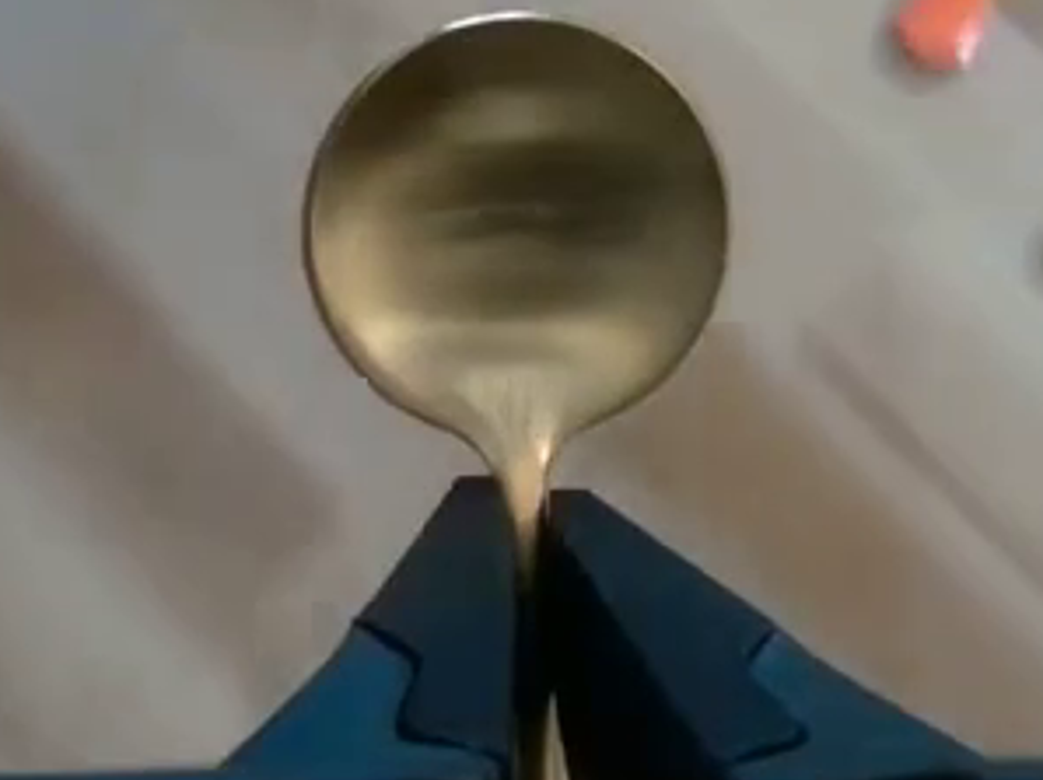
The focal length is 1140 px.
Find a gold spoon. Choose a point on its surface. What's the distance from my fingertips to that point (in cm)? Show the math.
Where the fingertips would meet: at (555, 529), depth: about 10.9 cm
Gold spoon: at (512, 190), depth: about 11.1 cm
Forward = object depth - fingertip depth = 11.1 - 10.9 = 0.2 cm
Right of the fingertips: about -0.4 cm
Down from the fingertips: about -3.3 cm
Total distance = sqrt(forward^2 + right^2 + down^2) = sqrt(0.2^2 + (-0.4)^2 + (-3.3)^2) = 3.3 cm
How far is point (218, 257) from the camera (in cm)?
24.2
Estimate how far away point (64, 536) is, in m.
0.231
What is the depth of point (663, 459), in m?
0.230
